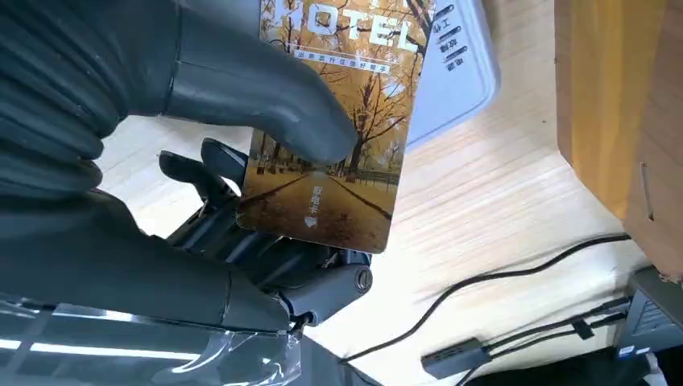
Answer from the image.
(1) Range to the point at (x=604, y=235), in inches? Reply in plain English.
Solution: The camera is 11.6 inches from the point at (x=604, y=235).
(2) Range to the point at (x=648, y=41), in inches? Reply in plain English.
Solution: The camera is 4.2 inches from the point at (x=648, y=41).
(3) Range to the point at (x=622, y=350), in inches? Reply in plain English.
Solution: The camera is 18.6 inches from the point at (x=622, y=350).
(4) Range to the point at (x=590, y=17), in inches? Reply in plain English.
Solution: The camera is 5.2 inches from the point at (x=590, y=17).
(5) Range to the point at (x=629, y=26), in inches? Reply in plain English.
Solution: The camera is 4.4 inches from the point at (x=629, y=26).
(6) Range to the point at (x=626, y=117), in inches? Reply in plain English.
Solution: The camera is 5.2 inches from the point at (x=626, y=117).
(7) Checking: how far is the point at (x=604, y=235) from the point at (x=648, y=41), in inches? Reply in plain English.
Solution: roughly 9.6 inches
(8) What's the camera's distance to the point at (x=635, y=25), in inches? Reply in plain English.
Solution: It's roughly 4.3 inches from the lens.
